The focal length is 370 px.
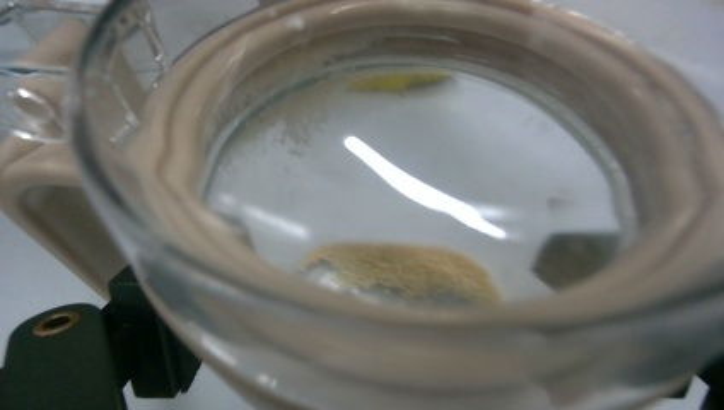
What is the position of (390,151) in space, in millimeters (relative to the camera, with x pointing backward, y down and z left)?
(-181, -26, -14)

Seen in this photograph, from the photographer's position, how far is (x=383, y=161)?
0.18 m

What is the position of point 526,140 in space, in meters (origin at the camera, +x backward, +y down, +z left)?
(-0.181, -0.031, -0.081)

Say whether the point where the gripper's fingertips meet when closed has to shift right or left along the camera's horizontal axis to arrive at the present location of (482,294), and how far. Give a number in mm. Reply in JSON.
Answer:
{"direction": "right", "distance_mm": 27}

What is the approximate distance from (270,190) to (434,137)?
8.4cm

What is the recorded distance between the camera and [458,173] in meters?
0.17

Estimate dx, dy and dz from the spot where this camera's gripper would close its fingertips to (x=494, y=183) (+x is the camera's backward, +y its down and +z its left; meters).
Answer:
(-0.056, -0.016, -0.051)

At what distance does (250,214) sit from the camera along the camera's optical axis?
0.16 metres

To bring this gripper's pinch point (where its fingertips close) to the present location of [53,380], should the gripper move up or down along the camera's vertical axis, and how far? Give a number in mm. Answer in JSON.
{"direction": "down", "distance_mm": 18}

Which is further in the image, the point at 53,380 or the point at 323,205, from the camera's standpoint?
the point at 323,205

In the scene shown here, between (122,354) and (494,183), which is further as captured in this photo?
(494,183)

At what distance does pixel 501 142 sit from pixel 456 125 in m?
0.02

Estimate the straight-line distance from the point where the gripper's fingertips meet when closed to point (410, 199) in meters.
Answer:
0.06

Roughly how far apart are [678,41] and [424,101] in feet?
0.56

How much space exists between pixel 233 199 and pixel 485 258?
0.364 ft

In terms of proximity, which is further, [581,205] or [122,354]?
[581,205]

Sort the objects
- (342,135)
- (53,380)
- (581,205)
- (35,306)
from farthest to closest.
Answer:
(342,135)
(581,205)
(35,306)
(53,380)

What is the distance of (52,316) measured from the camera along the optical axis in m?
0.06

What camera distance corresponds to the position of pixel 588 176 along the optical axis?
17.0cm

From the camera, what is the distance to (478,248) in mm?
141

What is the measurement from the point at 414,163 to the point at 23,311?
16.4cm

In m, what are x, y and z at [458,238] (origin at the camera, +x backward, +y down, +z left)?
(-0.146, 0.013, -0.038)

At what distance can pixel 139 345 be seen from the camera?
6.7 cm

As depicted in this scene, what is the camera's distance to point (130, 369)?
6.5cm

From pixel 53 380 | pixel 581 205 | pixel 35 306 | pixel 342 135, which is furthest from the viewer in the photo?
pixel 342 135

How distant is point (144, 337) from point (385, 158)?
13.2 cm

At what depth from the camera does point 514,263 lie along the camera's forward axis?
13.3cm
